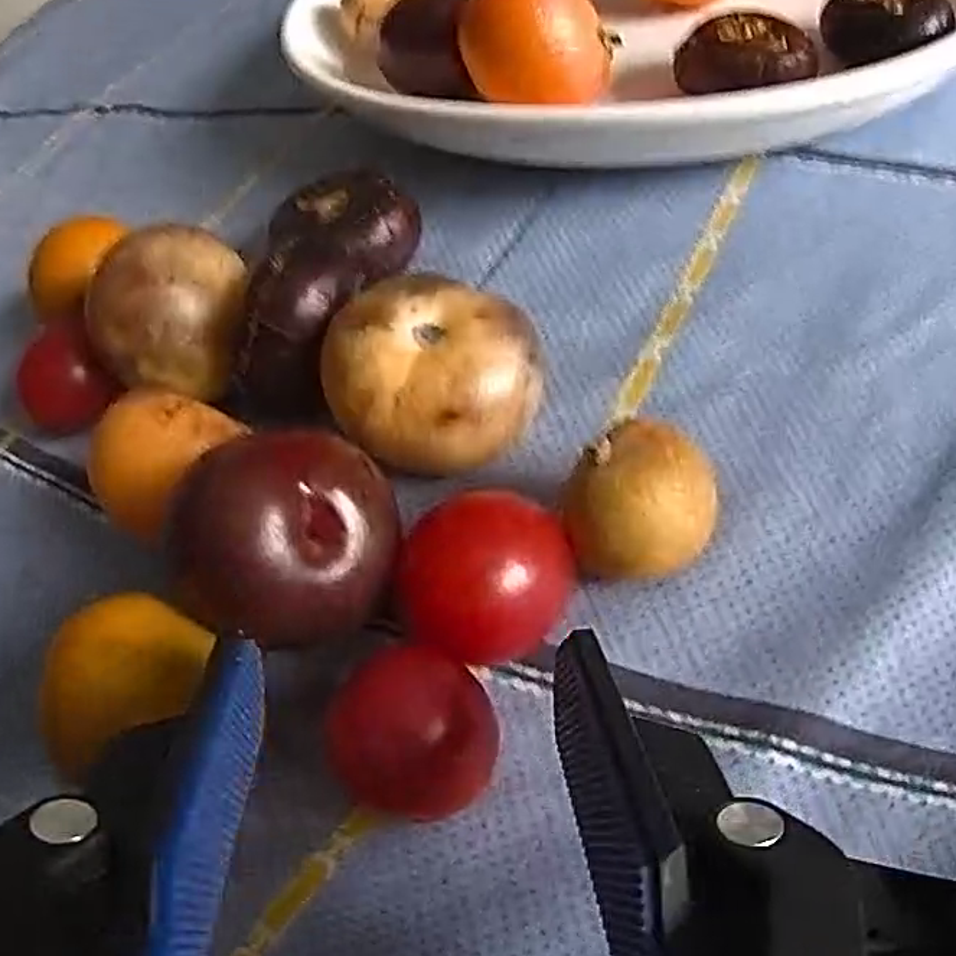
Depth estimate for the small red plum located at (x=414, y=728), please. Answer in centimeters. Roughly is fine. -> The small red plum located at (x=414, y=728) sits about 12 cm away.
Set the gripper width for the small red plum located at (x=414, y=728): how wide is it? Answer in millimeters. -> roughly 26 mm
